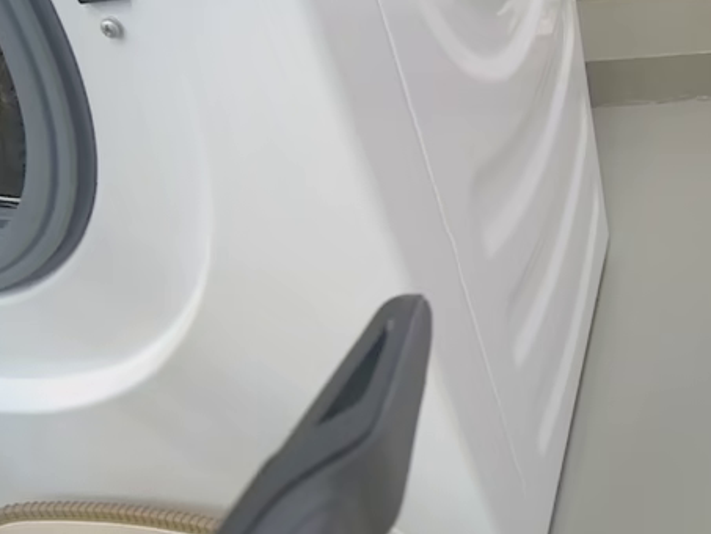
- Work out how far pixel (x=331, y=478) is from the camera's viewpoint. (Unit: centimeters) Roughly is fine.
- I'd estimate 8 cm.
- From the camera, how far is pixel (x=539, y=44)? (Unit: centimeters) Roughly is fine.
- 53 cm.
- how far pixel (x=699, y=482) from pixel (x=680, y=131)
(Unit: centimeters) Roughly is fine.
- They're about 53 cm apart.
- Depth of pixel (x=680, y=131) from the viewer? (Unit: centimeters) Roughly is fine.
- I'd estimate 93 cm.
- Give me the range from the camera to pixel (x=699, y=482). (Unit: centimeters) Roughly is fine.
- Pixel (x=699, y=482) sits about 56 cm away.
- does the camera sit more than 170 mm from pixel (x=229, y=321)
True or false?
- true
